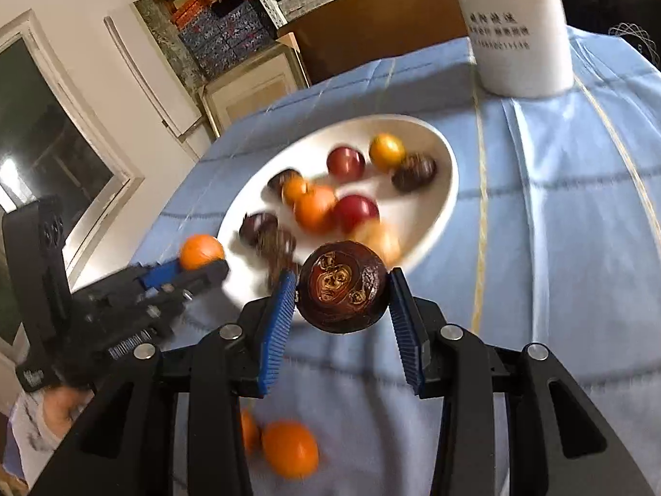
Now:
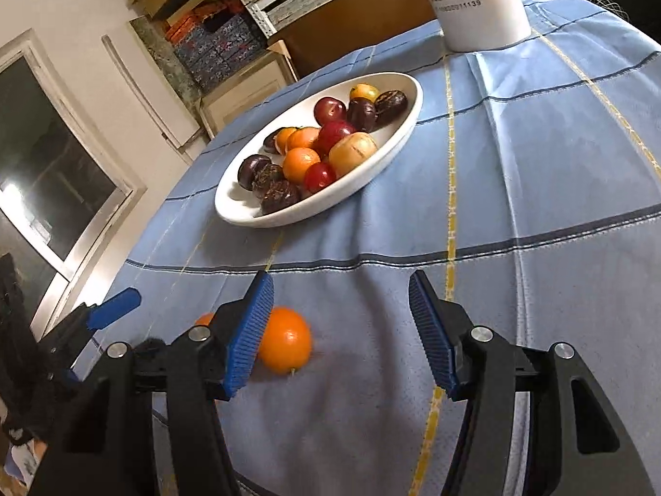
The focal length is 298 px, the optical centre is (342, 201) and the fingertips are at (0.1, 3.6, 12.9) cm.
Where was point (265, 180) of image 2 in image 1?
[269, 249]
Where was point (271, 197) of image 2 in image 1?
[276, 273]
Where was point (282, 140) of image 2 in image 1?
[291, 194]
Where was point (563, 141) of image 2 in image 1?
[600, 261]
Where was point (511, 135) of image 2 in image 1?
[548, 240]
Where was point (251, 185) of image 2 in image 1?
[254, 247]
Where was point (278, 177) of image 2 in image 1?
[284, 246]
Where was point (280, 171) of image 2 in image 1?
[287, 237]
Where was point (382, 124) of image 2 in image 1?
[405, 192]
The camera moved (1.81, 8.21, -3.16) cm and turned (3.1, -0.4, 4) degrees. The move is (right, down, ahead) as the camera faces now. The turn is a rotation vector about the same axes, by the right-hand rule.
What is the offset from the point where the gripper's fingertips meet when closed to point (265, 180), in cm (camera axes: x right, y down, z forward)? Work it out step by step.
Same point in image 1: (269, 249)
Lens distortion: small
With the camera's turn undone = (269, 249) rotated by (-3.1, 0.4, -4) degrees = (275, 271)
Shift in y = 271 - 180 = 91 px
Pixels from centre = 271 - 201 = 70 px
Depth = (focal length · move down - pixels from centre · move ahead) / shift = (298 · 8.21 - 70 · (-3.16)) / 91 = (2446.58 - (-221.2)) / 91 = 2667.78 / 91 = 29.3 cm
Right of the camera ≈ -7.8 cm
Down from the camera ≈ -2.1 cm
From the fingertips = (right, down, depth) - fingertips = (-7.8, -2.1, 29.3) - (0.1, 3.6, 12.9) = (-7.9, -5.7, 16.4) cm
Between the fingers? no
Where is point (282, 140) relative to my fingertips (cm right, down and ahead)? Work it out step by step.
Same point in image 1: (291, 194)
Lens distortion: small
With the camera's turn undone = (291, 194) rotated by (-3.1, 0.4, -4) degrees = (293, 214)
Shift in y = 214 - 140 = 74 px
Pixels from centre = 214 - 201 = 13 px
Depth = (focal length · move down - pixels from centre · move ahead) / shift = (298 · 8.21 - 13 · (-3.16)) / 74 = (2446.58 - (-41.08)) / 74 = 2487.66 / 74 = 33.6 cm
Right of the camera ≈ -6.9 cm
Down from the camera ≈ -7.1 cm
From the fingertips = (right, down, depth) - fingertips = (-6.9, -7.1, 33.6) - (0.1, 3.6, 12.9) = (-7.0, -10.7, 20.7) cm
Between the fingers? no
